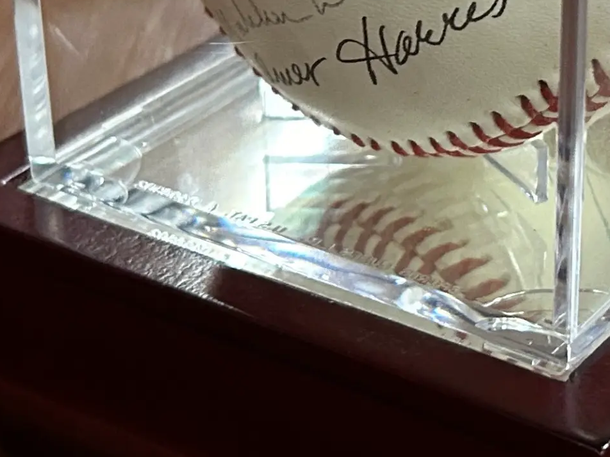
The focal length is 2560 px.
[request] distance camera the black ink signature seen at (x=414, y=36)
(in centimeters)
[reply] 30.5 cm
